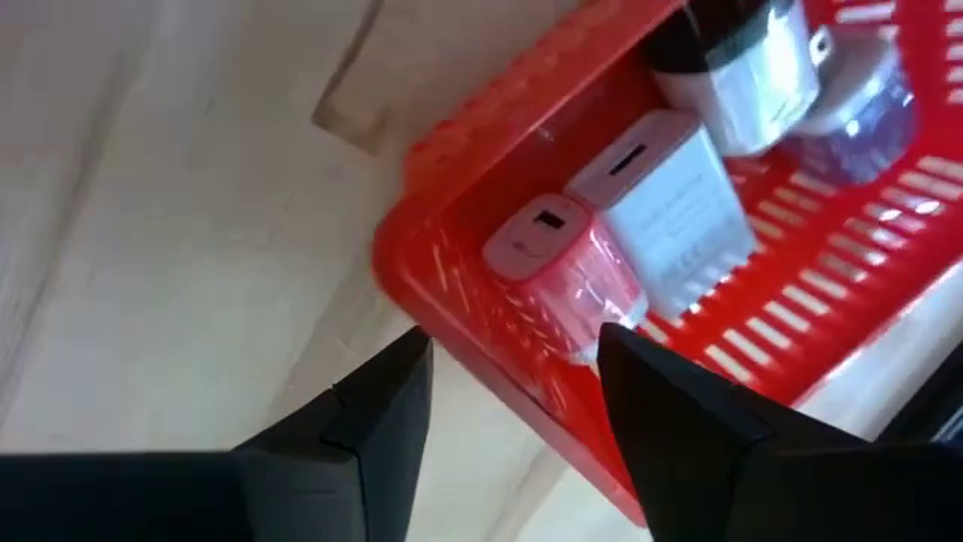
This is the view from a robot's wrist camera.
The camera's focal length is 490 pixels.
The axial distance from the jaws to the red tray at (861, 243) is 4 cm.
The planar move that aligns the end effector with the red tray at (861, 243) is 10 cm right and 1 cm up.
